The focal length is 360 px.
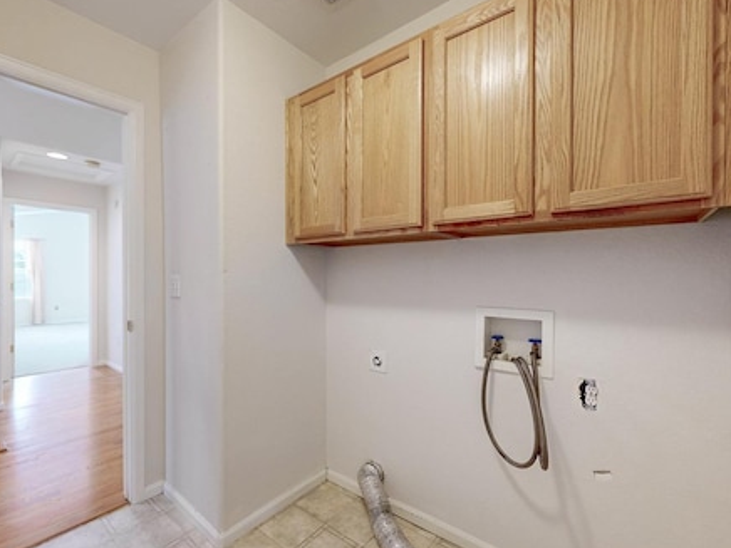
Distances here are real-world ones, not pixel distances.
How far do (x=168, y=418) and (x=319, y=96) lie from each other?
6.20 feet

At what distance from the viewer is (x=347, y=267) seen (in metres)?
2.04

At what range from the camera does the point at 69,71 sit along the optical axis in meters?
1.69

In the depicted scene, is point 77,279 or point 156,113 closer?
point 156,113

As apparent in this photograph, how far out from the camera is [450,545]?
1.63 meters

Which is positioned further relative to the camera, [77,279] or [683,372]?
[77,279]

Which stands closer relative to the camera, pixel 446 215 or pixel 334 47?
pixel 446 215

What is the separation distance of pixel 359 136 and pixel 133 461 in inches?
80.7

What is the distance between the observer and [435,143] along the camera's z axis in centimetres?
141

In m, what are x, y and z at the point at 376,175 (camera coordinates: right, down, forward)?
(0.04, -0.43, 1.56)

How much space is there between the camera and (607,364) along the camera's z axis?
1.32 m

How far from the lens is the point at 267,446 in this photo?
1.80 m

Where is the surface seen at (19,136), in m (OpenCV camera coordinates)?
(-3.05, -1.21, 3.08)

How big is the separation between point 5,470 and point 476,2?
12.1 ft

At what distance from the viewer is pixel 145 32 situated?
1841 mm

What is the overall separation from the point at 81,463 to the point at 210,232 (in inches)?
74.9

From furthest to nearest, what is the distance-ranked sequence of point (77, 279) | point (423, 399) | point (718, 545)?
point (77, 279) → point (423, 399) → point (718, 545)

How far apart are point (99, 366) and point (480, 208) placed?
5.45 metres

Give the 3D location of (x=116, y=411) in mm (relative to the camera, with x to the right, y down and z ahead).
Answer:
(-2264, 1245, 3188)

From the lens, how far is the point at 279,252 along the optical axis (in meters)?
1.86

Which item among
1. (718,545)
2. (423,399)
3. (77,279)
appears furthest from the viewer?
(77,279)

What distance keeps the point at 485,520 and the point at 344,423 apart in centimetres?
83

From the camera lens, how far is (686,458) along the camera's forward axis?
3.89 ft
